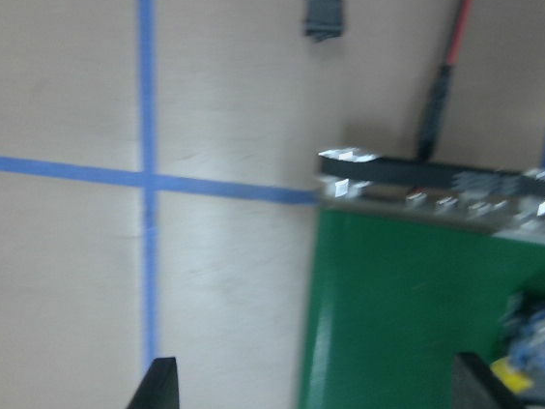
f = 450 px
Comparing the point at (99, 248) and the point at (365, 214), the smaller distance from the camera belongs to the point at (365, 214).
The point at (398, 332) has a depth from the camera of 0.229 m.
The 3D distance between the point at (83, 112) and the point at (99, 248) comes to 0.095 m.
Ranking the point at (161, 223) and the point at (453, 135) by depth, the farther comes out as the point at (161, 223).
